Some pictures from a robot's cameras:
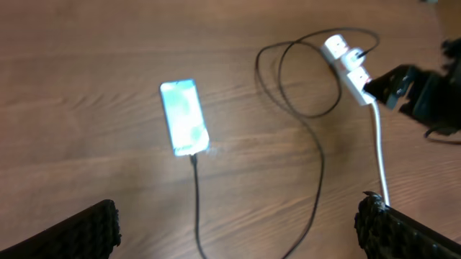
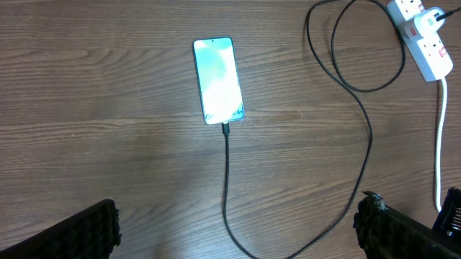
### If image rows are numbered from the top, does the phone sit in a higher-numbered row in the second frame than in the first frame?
No

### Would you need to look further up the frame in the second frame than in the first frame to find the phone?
Yes

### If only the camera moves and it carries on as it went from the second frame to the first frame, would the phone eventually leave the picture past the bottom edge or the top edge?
The bottom edge

